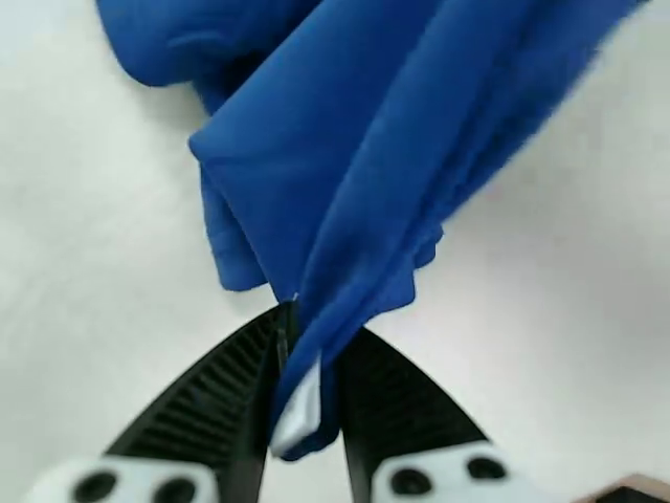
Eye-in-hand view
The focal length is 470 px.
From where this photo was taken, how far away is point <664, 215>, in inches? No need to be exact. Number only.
6
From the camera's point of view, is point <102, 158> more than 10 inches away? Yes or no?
no
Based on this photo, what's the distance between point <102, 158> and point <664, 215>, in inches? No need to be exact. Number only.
8
